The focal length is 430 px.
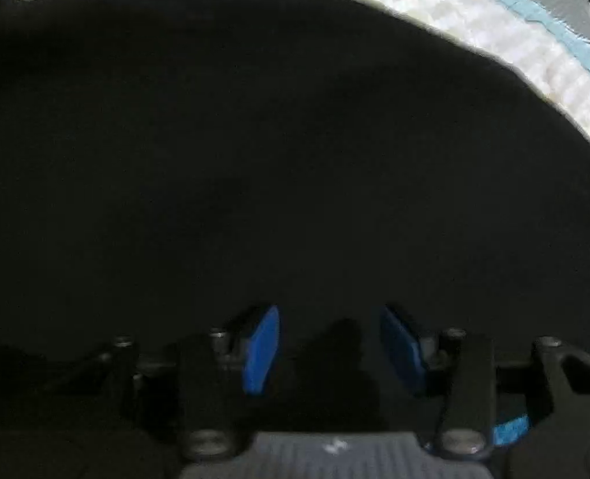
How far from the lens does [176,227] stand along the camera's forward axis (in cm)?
15.4

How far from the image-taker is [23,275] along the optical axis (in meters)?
0.122

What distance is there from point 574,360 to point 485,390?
0.026m

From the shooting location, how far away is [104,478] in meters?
0.053

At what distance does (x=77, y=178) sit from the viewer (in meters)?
0.141

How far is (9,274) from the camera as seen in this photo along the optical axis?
0.393ft

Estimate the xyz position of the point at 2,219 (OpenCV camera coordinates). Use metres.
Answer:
(-0.103, -0.005, 0.124)

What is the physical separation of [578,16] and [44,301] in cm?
80.1

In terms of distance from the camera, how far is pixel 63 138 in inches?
5.50

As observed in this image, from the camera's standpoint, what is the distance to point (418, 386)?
0.099 m

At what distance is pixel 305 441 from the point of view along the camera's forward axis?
64 mm

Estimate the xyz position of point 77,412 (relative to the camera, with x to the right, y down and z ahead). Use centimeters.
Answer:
(-4.0, 3.2, 6.7)

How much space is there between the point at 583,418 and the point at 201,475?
64mm

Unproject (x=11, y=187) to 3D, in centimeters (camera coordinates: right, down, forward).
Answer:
(-10.1, -1.7, 12.8)

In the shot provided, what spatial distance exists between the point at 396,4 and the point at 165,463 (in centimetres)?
32.0

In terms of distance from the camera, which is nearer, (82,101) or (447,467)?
(447,467)

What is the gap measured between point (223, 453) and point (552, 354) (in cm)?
7.1

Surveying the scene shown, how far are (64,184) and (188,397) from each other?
0.101 m

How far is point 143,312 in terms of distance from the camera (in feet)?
0.460
